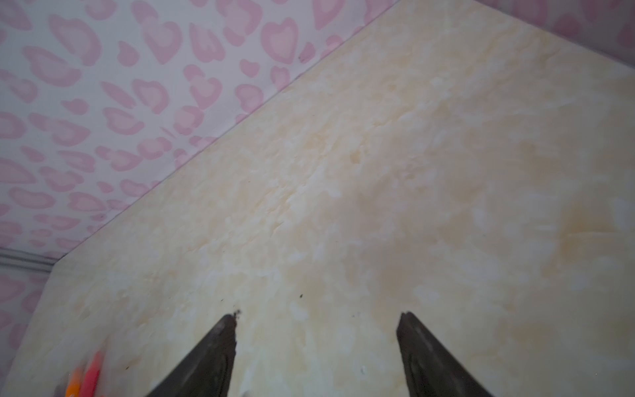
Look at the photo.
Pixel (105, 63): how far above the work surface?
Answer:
0.193 m.
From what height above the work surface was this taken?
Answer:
0.229 m.
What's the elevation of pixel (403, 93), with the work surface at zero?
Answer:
0.000 m.
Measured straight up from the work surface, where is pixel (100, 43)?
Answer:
0.211 m.
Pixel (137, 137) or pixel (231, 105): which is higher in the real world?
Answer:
Pixel (137, 137).
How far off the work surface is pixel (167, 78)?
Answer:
0.124 m.
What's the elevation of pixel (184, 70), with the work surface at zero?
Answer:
0.115 m.
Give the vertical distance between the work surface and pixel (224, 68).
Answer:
0.079 m.
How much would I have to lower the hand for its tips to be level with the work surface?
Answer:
0.134 m.
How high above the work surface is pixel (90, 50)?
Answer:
0.214 m.
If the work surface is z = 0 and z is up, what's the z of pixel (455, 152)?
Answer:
0.000 m.
